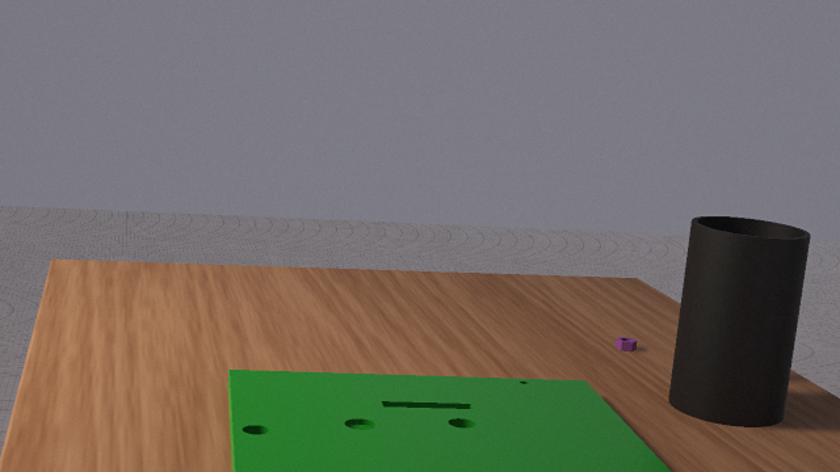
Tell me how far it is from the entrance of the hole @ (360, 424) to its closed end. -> 3 millimetres
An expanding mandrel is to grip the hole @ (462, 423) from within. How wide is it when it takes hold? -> 15 millimetres
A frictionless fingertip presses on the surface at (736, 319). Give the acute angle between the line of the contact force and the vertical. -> 90 deg
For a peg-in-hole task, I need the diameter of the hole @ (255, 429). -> 14 millimetres
